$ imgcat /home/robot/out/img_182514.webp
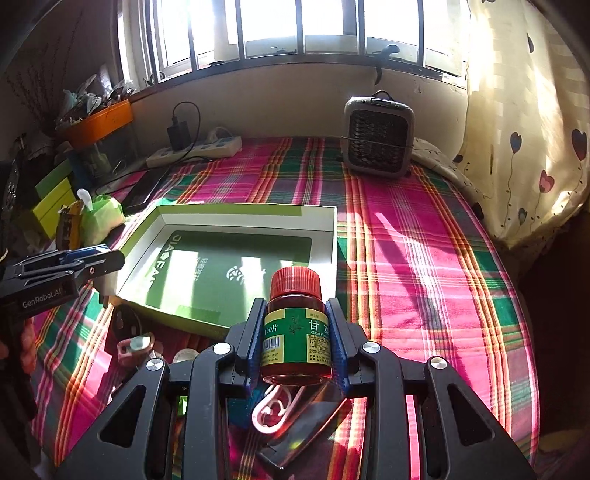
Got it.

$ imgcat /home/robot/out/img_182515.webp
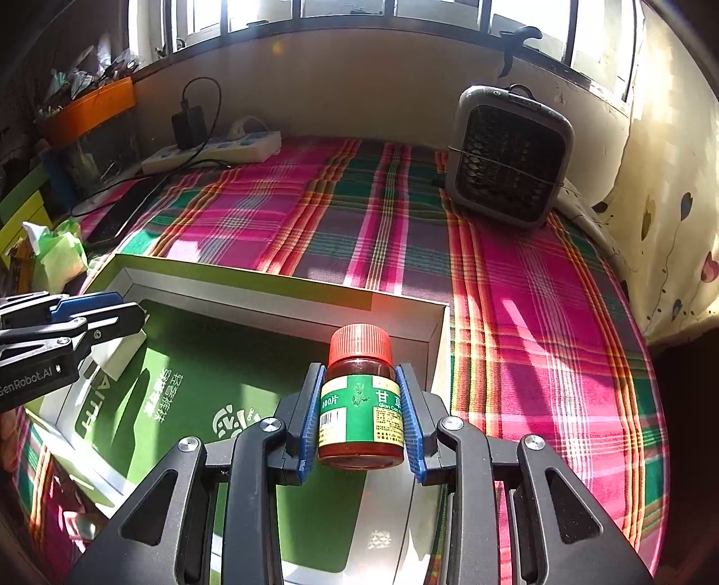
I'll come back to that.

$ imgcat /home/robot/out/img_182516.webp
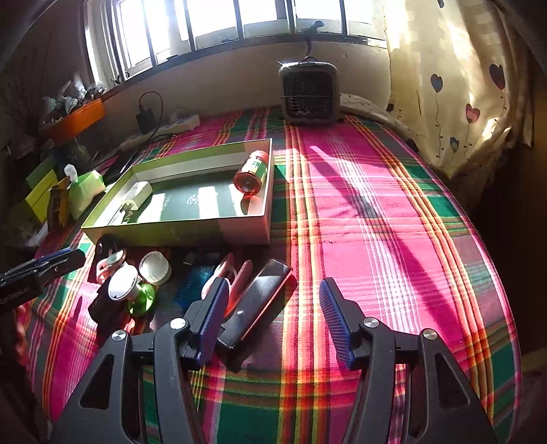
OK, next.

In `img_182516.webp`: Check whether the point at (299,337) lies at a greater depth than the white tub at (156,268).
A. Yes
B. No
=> B. No
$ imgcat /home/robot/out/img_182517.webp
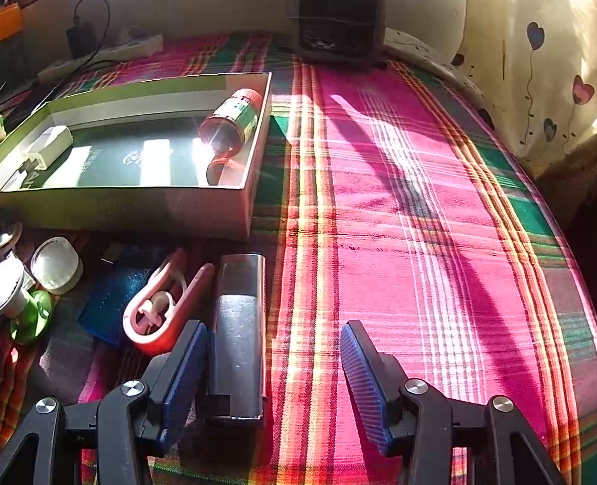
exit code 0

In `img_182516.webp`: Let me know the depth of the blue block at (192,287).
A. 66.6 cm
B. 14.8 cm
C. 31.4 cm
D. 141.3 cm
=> B. 14.8 cm
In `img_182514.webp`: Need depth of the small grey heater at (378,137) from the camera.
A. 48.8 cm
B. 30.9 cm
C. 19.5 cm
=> B. 30.9 cm
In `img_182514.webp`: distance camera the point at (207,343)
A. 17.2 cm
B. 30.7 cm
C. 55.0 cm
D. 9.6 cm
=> A. 17.2 cm
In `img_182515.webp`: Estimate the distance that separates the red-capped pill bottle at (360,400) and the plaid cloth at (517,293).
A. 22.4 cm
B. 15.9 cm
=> B. 15.9 cm
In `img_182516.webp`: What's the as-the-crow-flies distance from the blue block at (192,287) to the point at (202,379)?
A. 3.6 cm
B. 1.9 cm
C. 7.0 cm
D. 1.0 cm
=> C. 7.0 cm
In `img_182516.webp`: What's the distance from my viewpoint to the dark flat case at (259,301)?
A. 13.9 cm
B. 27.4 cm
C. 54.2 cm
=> A. 13.9 cm
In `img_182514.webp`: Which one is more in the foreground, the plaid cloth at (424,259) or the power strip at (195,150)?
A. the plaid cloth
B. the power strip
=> A. the plaid cloth
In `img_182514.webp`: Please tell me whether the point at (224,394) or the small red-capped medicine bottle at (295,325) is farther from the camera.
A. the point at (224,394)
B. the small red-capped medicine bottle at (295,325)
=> B. the small red-capped medicine bottle at (295,325)
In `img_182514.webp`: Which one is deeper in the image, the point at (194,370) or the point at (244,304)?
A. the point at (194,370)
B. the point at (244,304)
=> B. the point at (244,304)
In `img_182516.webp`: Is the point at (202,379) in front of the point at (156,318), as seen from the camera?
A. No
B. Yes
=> B. Yes
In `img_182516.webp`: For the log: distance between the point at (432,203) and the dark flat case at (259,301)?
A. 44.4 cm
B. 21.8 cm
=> B. 21.8 cm
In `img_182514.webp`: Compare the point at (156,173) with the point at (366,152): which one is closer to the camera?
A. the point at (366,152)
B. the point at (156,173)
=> A. the point at (366,152)
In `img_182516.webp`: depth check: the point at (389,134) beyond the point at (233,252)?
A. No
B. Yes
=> B. Yes
